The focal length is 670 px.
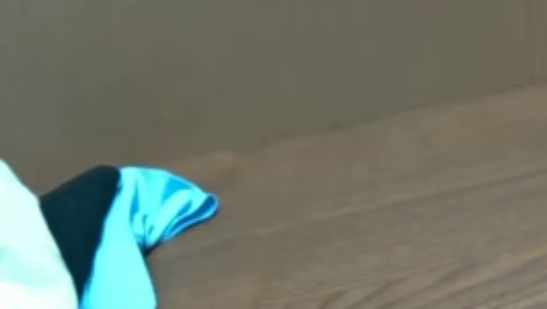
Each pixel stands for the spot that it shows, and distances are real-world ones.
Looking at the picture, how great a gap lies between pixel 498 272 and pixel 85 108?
0.392m

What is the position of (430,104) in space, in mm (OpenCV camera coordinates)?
(149, -48, 620)

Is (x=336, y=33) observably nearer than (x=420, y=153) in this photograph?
No

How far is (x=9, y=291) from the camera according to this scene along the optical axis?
15.28 inches

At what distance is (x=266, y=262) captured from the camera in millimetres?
452

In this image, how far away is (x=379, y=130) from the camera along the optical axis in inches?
23.46

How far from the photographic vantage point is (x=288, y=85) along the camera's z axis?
610 millimetres

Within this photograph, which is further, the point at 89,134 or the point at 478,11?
the point at 89,134

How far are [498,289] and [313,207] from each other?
0.565 feet

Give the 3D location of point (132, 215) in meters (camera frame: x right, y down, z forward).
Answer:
(-0.097, 0.044, 0.498)

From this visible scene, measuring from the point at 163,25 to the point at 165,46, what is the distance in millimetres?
17

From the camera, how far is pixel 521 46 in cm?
59.7

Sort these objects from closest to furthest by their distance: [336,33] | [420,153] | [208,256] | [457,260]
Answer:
[457,260], [208,256], [420,153], [336,33]

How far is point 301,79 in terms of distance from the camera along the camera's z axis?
0.607 meters

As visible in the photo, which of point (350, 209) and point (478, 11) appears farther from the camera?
point (478, 11)

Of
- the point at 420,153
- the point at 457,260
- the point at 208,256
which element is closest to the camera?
the point at 457,260

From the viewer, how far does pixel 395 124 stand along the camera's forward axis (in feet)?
1.972

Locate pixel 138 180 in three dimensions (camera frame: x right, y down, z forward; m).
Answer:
(-0.098, 0.020, 0.531)

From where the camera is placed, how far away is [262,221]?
0.502 metres

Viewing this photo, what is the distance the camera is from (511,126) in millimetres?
543

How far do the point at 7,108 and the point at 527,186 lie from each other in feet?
1.436

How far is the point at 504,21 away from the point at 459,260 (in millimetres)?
280

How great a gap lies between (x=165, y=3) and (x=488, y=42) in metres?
0.282
